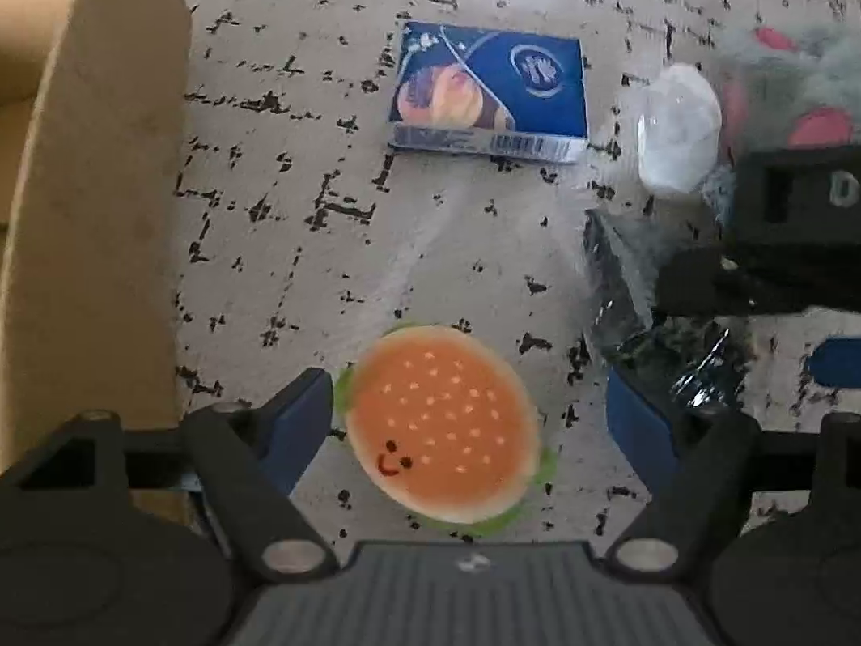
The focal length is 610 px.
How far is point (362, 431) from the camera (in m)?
0.145
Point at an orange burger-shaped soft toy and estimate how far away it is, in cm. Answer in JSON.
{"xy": [443, 424], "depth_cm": 14.2}
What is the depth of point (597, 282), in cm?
19.5
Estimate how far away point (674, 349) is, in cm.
16.1
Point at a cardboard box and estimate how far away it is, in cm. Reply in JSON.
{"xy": [7, 77], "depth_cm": 19.4}
